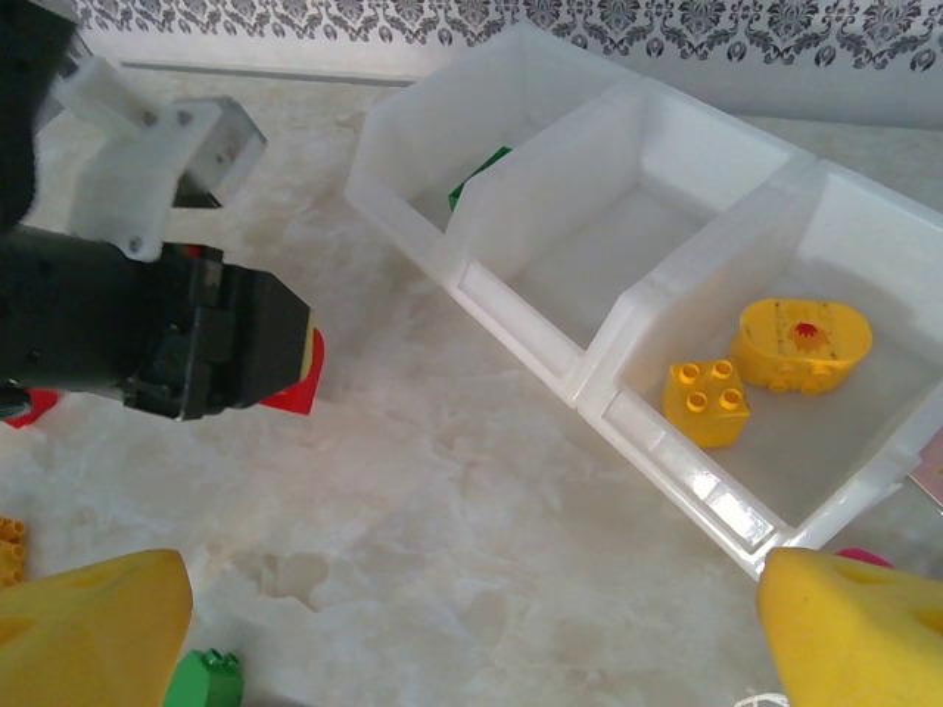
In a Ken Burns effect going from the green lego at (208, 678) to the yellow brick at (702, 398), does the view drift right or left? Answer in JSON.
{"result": "right"}
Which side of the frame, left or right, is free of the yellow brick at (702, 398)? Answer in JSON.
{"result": "left"}
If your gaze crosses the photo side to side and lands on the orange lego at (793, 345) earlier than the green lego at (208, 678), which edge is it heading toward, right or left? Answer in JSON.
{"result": "left"}
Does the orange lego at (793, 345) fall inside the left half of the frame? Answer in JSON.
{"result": "no"}
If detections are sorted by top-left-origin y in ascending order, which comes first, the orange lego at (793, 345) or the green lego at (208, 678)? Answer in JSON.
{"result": "the orange lego"}
